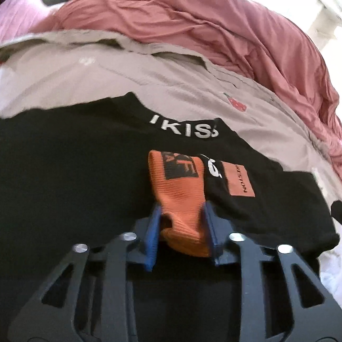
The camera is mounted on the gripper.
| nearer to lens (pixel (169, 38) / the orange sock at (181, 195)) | the orange sock at (181, 195) |
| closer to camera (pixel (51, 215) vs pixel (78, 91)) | pixel (51, 215) |
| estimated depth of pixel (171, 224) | 11 centimetres |
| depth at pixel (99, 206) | 11 centimetres |
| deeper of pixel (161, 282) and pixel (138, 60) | pixel (138, 60) |
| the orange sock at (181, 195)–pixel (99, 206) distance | 6 centimetres |
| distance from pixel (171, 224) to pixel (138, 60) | 33 centimetres |
